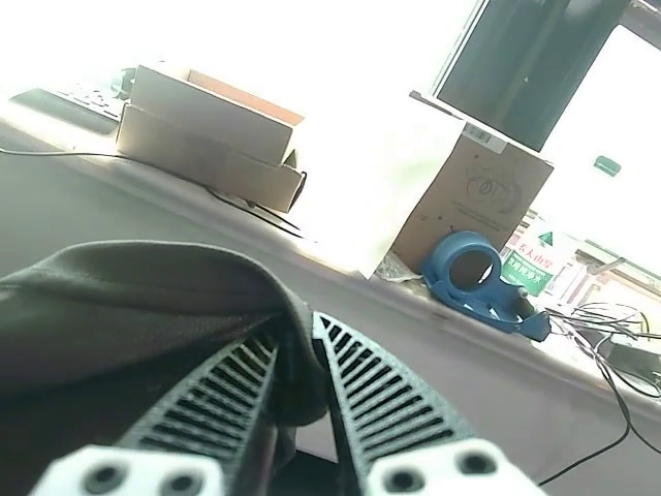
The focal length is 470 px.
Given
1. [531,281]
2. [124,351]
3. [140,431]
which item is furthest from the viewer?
[531,281]

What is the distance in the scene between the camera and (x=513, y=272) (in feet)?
2.242

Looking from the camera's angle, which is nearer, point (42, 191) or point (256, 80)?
point (42, 191)

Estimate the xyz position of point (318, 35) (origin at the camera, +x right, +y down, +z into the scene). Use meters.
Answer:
(-0.012, -0.336, 0.765)

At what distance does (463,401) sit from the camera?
1.983 ft

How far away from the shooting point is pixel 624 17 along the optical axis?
70.2 centimetres

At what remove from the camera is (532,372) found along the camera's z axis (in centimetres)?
59.2

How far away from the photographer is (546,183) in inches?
25.65

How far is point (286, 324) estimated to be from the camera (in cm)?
12.8

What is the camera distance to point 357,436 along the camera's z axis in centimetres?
8.7

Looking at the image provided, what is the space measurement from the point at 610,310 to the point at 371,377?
788 mm

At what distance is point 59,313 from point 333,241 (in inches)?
18.57

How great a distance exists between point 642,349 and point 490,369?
0.261 meters

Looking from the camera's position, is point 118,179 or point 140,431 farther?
point 118,179

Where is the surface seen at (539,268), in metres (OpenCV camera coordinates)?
(0.303, 0.037, 0.669)

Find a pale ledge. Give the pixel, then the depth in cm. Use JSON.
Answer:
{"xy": [435, 315], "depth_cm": 56.6}

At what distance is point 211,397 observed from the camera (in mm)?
97

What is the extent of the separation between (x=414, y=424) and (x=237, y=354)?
4.4 cm
